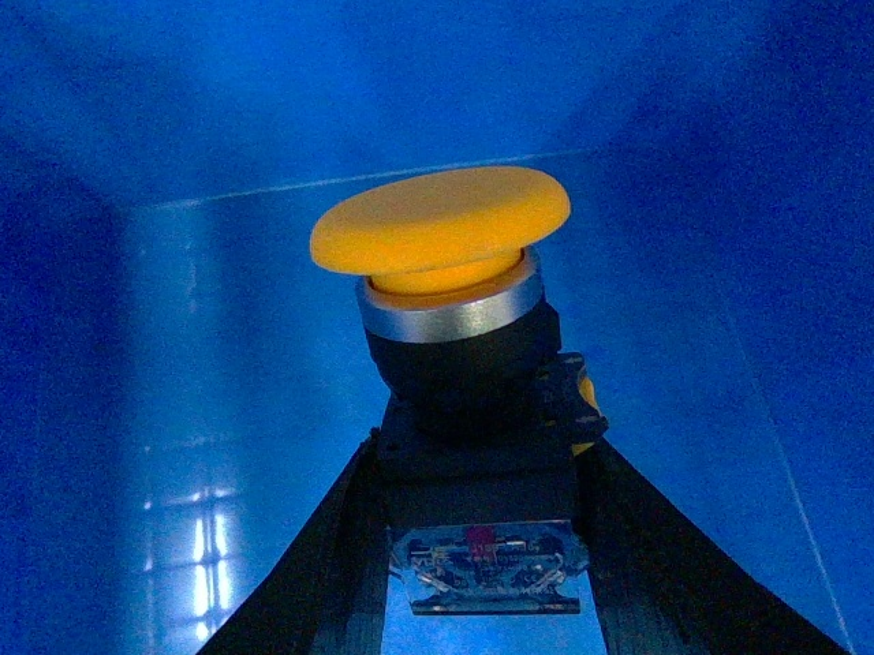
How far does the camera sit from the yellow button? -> The camera is 2.8 inches from the yellow button.
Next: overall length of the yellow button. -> I'd say 1.5 inches.
